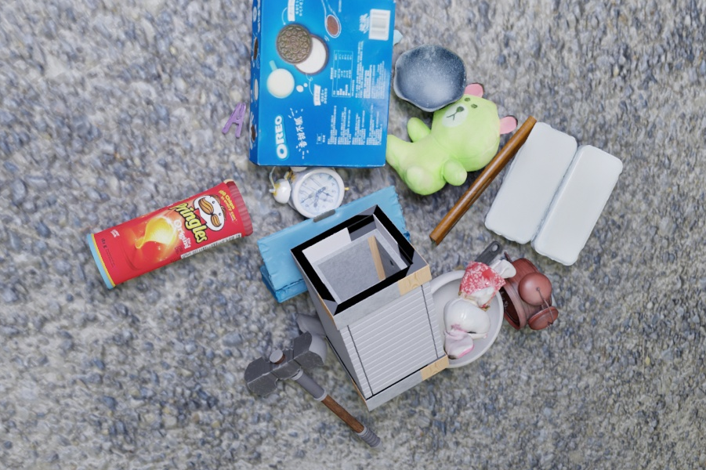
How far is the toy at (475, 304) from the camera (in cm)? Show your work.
Edge pixels: (496, 259), (452, 359)
Real size ≈ 17.7 cm
Size in the image = √((496 − 452)² + (359 − 259)²) = 109 px
Focal length ≈ 720 px
Depth = focal length × real size / size in the image = 720 × 17.7 / 109 = 116.9 cm
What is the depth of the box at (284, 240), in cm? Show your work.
Edge pixels: (260, 273), (402, 214)
Real size ≈ 23.7 cm
Size in the image = √((402 − 260)² + (273 − 214)²) = 154 px
Depth = focal length × real size / size in the image = 720 × 23.7 / 154 = 110.8 cm
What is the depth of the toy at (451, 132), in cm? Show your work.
Edge pixels: (401, 178), (494, 102)
Real size ≈ 18.5 cm
Size in the image = √((494 − 401)² + (178 − 102)²) = 120 px
Depth = focal length × real size / size in the image = 720 × 18.5 / 120 = 111.0 cm
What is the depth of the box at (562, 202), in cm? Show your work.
Edge pixels: (572, 136), (519, 243)
Real size ≈ 20.8 cm
Size in the image = √((572 − 519)² + (243 − 136)²) = 119 px
Depth = focal length × real size / size in the image = 720 × 20.8 / 119 = 125.8 cm
